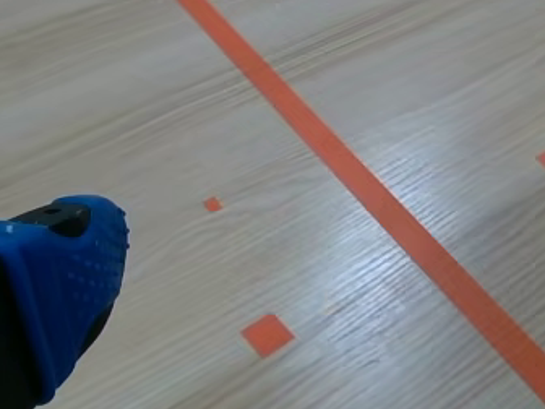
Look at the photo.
depth at point (x=344, y=299)	13.2 in
Distance (point (x=417, y=328), point (x=419, y=8))	11.0 in
relative depth point (x=419, y=8) wrt point (x=127, y=349)	6.7 in
farther from viewpoint point (x=250, y=177) vs point (x=417, y=328)	point (x=250, y=177)
point (x=227, y=15) camera range	19.3 in
camera range to point (x=239, y=323)	12.9 in
spatial distance point (x=227, y=15) to point (x=344, y=299)	10.2 in
est. distance point (x=239, y=323) to point (x=250, y=177)	3.9 in
